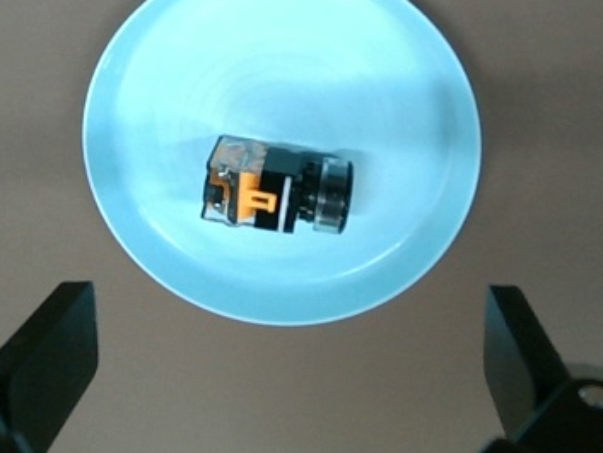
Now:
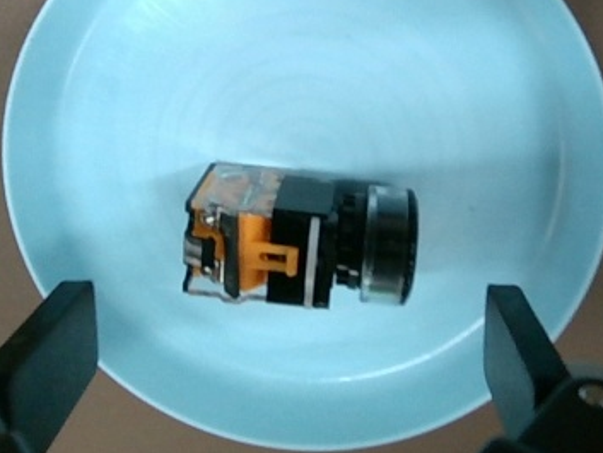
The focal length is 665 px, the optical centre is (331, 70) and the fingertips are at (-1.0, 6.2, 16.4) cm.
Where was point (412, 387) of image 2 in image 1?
[345, 288]
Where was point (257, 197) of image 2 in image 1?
[251, 161]
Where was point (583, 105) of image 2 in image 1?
[464, 112]
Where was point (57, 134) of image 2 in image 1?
[117, 113]
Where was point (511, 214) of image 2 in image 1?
[415, 178]
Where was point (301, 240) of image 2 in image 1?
[278, 190]
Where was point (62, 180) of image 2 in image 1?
[119, 142]
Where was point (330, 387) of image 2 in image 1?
[291, 286]
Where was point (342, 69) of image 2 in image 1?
[311, 79]
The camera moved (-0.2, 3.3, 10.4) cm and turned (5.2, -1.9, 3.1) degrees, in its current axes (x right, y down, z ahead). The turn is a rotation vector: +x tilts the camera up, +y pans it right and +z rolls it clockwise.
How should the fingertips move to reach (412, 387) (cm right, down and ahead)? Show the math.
Match in image 1: (345, 288)
Lens distortion: small, but the parallax is too slight for a reliable depth
Depth ≈ 22.2 cm
Right of the camera = (x − centre x) × depth / focal length = (412 − 331) × 22.2 / 665 = 2.7 cm
Down from the camera = (y − centre y) × depth / focal length = (387 − 70) × 22.2 / 665 = 10.6 cm
Offset = (right, down, depth) − fingertips = (2.7, 10.6, 22.2) − (-1.0, 6.2, 16.4) = (3.7, 4.4, 5.8) cm
Is that point where the fingertips would close? no
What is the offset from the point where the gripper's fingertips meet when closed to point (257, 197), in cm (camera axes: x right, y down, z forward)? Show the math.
Match in image 1: (251, 161)
Lens distortion: small
Corrected for the turn = (251, 161) rotated by (-5.2, 1.9, -3.1) degrees = (279, 227)
Disparity in y = 227 − 197 = 30 px
Pixels from centre = 227 − 70 = 157 px
Depth = (focal length × move down − pixels from centre × move ahead) / disparity = (665 × 3.3 − 157 × 10.4) / 30 = (2194.5 − 1632.8) / 30 = 561.7 / 30 = 18.7 cm
Right of the camera = (x − centre x) × depth / focal length = (257 − 331) × 18.7 / 665 = -2.1 cm
Down from the camera = (y − centre y) × depth / focal length = (197 − 70) × 18.7 / 665 = 3.6 cm
Offset = (right, down, depth) − fingertips = (-2.1, 3.6, 18.7) − (-1.0, 6.2, 16.4) = (-1.1, -2.6, 2.3) cm
Is that point where the fingertips would close? no
